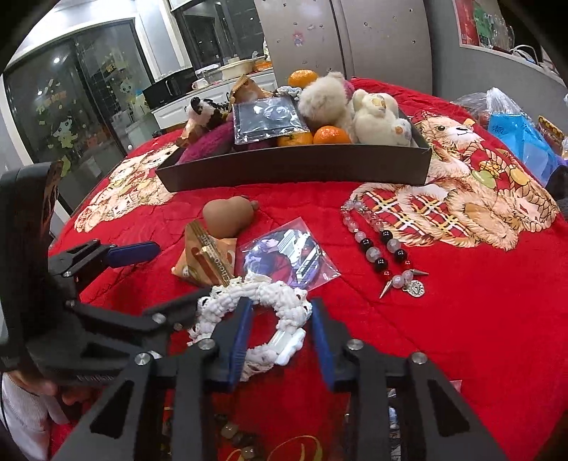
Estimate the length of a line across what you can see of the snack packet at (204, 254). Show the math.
True size ≈ 3.5 cm
Edge pixels: (185, 248), (234, 264)
Size in the image = √((234 - 185)² + (264 - 248)²) = 52 px
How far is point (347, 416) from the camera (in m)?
0.08
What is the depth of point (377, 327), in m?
0.11
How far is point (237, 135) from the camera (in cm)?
19.8
